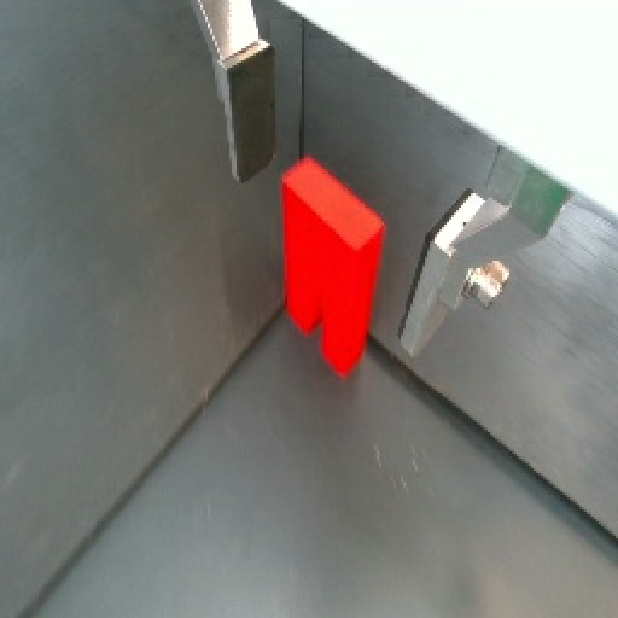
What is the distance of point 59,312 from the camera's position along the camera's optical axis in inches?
8.45

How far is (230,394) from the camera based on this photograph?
0.900 ft

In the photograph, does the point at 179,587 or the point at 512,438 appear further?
the point at 512,438

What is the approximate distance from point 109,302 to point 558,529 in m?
0.30

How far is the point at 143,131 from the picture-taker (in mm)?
241

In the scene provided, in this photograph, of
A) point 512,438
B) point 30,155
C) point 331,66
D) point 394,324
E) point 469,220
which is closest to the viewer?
point 469,220

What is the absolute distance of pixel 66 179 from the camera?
21.7 centimetres

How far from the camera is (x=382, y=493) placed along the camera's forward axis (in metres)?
0.24

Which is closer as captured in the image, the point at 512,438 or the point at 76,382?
the point at 76,382

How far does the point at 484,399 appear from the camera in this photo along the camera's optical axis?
0.822 feet

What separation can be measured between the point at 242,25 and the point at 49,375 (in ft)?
0.58

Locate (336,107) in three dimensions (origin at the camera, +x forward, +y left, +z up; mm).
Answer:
(299, -28, 122)

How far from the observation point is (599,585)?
0.22 m

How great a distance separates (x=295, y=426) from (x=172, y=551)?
96mm

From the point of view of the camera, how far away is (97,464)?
0.744 ft

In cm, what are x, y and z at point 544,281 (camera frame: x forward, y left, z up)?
(23.5, -15.2, 1.4)

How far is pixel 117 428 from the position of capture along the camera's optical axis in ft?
0.76

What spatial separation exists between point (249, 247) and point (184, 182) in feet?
0.19

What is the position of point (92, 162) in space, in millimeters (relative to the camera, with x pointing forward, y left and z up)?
(225, 125, 67)

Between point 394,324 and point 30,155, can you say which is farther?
point 394,324

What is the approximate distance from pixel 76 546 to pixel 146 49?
23.4 cm

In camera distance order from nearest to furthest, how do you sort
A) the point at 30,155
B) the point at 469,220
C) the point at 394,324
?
1. the point at 469,220
2. the point at 30,155
3. the point at 394,324

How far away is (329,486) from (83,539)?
151 millimetres
